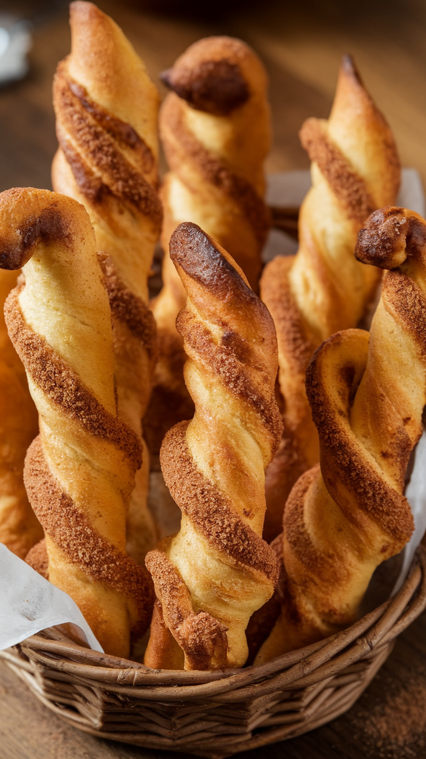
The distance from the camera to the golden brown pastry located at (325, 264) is 360 mm.
